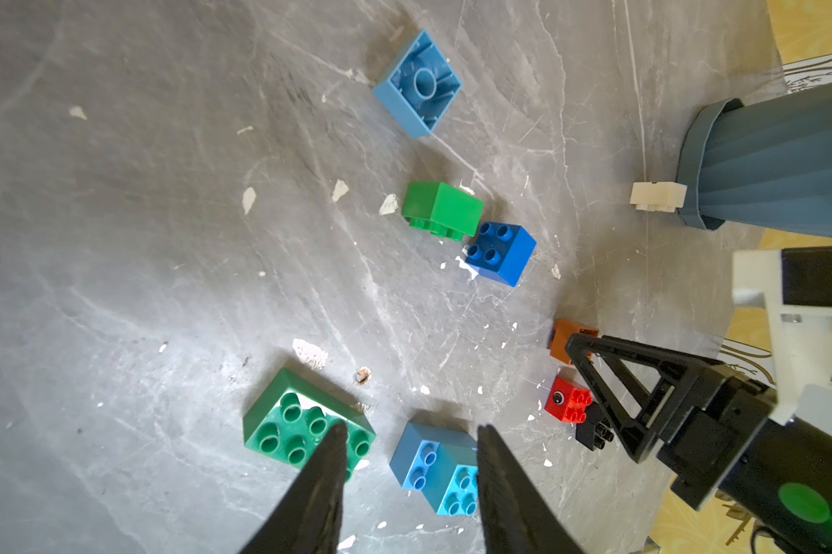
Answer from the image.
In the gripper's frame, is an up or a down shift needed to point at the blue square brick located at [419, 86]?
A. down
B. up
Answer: B
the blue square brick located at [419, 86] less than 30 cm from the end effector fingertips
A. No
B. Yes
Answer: B
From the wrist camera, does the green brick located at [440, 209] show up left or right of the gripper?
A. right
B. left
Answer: A
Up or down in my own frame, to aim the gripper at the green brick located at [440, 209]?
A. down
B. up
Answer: B
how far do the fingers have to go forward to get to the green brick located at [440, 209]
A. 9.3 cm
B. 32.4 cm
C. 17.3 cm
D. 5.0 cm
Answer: A
